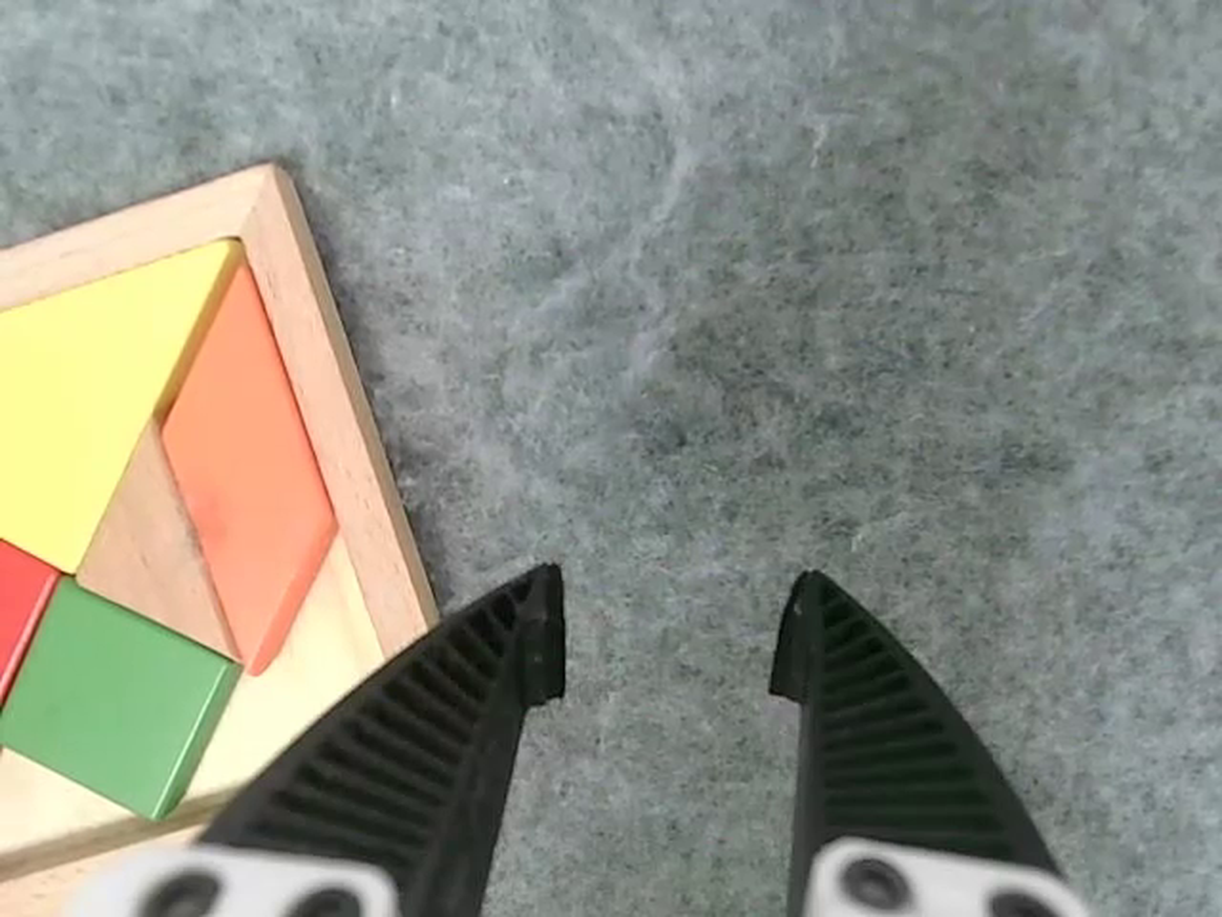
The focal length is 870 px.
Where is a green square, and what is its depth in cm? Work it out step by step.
Position in the image: (115, 696)
Endpoints: (74, 780), (156, 621)
Size in the image = √((156 - 74)² + (780 - 621)²) = 179 px
Actual size ≈ 3.8 cm
Depth = focal length × actual size / size in the image = 870 × 3.8 / 179 = 18.5 cm
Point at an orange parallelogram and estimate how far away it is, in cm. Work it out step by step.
Position in the image: (249, 490)
Endpoints: (179, 493), (312, 446)
Size in the image = √((312 - 179)² + (493 - 446)²) = 141 px
Actual size ≈ 2.8 cm
Depth = focal length × actual size / size in the image = 870 × 2.8 / 141 = 17.3 cm
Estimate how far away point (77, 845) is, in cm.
17.6
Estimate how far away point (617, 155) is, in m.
0.17
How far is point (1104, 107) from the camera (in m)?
0.16
